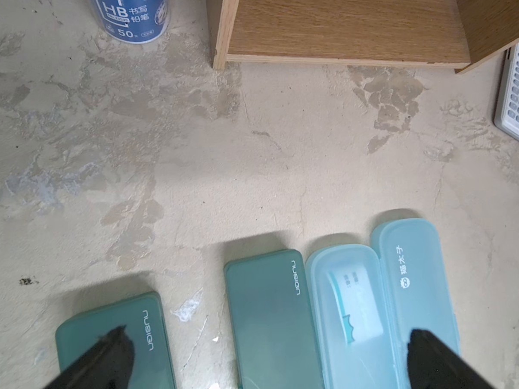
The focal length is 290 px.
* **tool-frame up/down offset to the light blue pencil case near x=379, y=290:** Down: 0.126 m
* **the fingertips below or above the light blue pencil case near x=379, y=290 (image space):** Below
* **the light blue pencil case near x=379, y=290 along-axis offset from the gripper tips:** 0.140 m
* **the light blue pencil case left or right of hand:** Right
